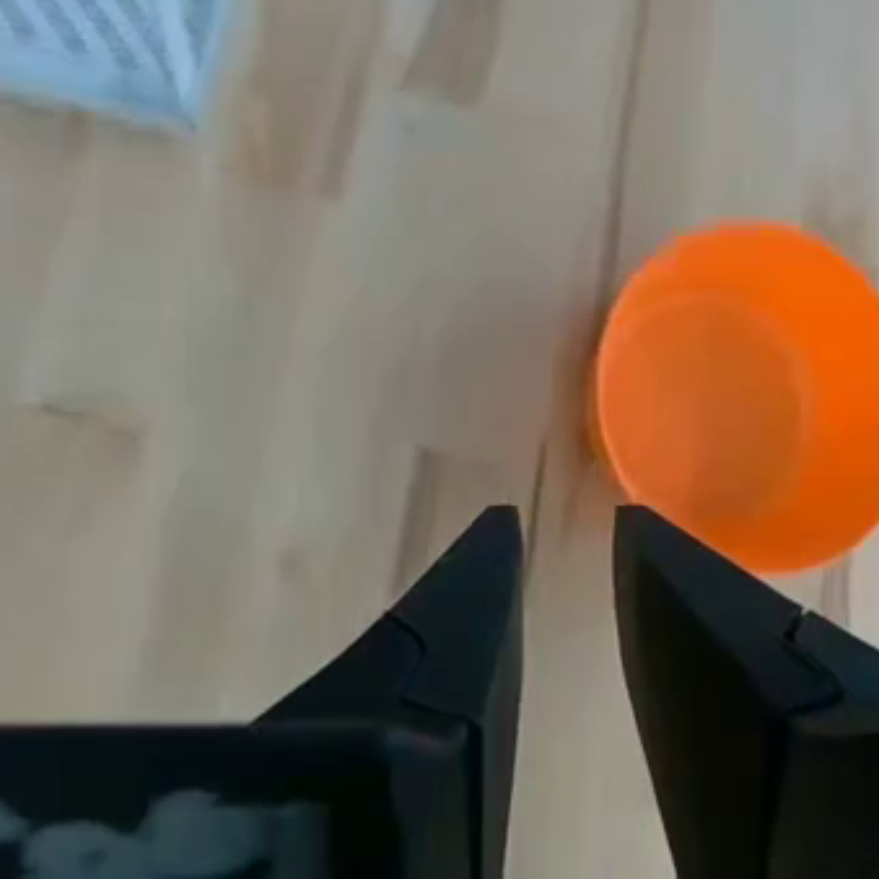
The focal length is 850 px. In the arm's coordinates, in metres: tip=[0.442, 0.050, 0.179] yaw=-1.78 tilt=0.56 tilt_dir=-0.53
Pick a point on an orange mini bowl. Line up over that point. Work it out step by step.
Orange mini bowl: at (755, 410)
Going straight down, the gripper lands at: (430, 551)
Gap right in the image ≈ 0.125 m
Gap up in the image ≈ 0.054 m
Image right, in the arm's axes = (cos(yaw), sin(yaw)) = (cos(-1.78), sin(-1.78)) = (-0.208, -0.978)
Image up, in the arm's axes = (-sin(yaw), cos(yaw)) = (0.978, -0.208)
Move = gap right · image right + gap up · image up = 0.125 · (-0.208, -0.978) + 0.054 · (0.978, -0.208) = (0.027, -0.133) m
Goal = tip + move = (0.442, 0.050) + (0.027, -0.133) = (0.469, -0.083) m
Length of the move = √(0.027² + (-0.133)²) = 0.136 m
Already lined up (within 0.02 m)? 0.136 ≥ 0.02, so no
